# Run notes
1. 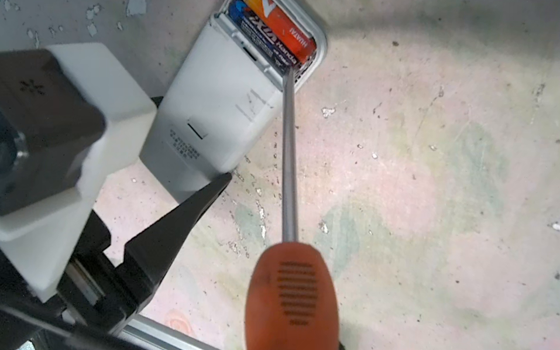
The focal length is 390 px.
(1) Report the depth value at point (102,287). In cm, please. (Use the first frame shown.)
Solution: 17.1 cm
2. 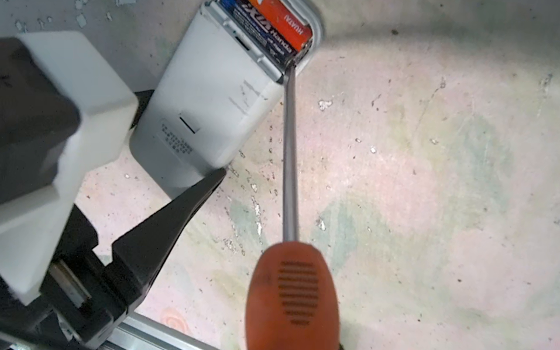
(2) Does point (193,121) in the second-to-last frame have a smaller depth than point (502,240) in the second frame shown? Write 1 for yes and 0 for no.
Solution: 0
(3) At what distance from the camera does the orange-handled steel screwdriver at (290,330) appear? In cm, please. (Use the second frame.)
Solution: 8.2 cm
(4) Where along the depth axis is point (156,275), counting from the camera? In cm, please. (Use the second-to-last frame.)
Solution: 18.1 cm
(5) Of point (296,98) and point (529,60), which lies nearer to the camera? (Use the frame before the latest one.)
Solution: point (529,60)
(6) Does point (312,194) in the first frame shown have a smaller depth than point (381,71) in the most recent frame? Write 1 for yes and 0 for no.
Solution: 0
